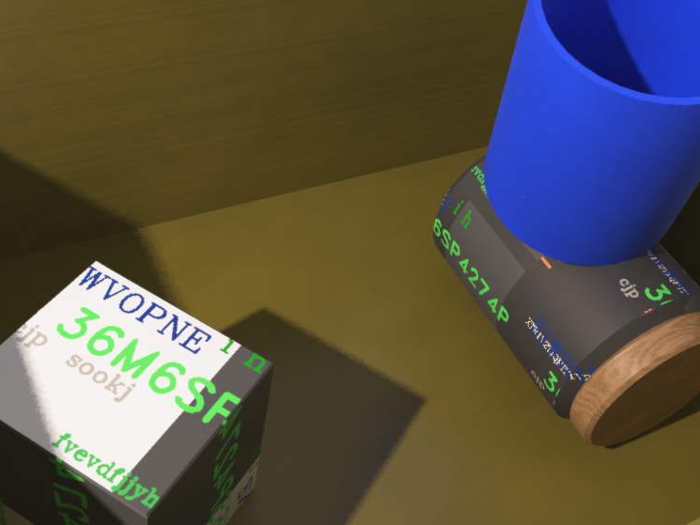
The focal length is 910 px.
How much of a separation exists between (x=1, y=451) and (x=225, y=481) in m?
0.08

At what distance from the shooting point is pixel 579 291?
39.3cm

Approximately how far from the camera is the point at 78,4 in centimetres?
36.9

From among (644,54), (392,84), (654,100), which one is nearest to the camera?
(654,100)

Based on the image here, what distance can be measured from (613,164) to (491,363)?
6.07 inches

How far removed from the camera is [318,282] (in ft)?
1.55

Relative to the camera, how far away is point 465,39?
0.49 meters

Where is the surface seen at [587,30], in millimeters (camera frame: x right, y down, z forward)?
(101, -99, 388)

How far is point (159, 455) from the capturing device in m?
0.29

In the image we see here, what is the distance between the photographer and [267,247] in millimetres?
485

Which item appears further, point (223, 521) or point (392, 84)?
point (392, 84)

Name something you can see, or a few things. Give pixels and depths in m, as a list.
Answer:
- jar (586,320): 0.387 m
- box (119,419): 0.300 m

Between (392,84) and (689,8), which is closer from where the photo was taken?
(689,8)

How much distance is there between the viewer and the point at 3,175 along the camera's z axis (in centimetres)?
41.4

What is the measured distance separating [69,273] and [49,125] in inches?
3.20

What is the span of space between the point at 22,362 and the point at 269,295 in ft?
0.56

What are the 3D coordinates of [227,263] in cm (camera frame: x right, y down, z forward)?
(-6.3, 0.0, 47.3)

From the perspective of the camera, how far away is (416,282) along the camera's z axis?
48.5 cm
